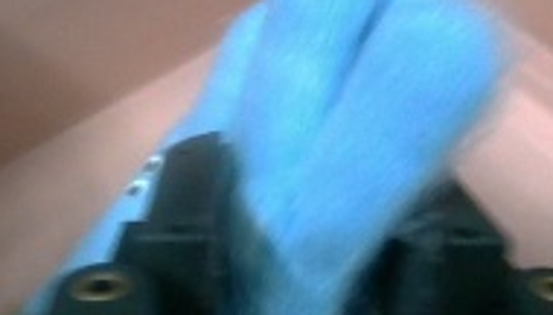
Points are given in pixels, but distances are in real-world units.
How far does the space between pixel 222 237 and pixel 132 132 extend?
154mm

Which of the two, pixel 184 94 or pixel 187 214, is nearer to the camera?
pixel 187 214

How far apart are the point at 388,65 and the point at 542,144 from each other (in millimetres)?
144

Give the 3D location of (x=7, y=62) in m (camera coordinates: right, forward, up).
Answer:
(-0.088, 0.201, 0.031)

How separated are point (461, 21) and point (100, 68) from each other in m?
0.17

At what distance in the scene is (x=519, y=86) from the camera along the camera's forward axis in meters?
0.22

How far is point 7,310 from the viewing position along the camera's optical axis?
0.19 meters

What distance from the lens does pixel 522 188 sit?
20.1 cm

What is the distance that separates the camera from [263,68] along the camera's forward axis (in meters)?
0.09

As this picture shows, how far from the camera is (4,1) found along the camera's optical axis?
18.8 centimetres

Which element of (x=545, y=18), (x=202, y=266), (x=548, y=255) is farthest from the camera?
(x=545, y=18)

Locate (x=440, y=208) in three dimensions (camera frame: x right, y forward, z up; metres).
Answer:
(0.021, 0.083, -0.007)

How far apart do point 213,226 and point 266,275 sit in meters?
0.01

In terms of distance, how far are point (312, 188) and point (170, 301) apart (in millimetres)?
25

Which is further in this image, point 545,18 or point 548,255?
point 545,18

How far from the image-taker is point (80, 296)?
0.07m

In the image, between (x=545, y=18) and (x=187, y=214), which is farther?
(x=545, y=18)

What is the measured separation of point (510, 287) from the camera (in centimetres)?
7.3

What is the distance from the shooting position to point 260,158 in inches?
3.60

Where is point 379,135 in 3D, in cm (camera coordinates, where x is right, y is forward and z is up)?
(1.3, 8.4, 0.3)

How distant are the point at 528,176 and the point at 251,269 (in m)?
0.14

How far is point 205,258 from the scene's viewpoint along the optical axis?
0.07 metres

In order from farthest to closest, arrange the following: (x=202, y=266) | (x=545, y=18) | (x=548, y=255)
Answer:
(x=545, y=18)
(x=548, y=255)
(x=202, y=266)
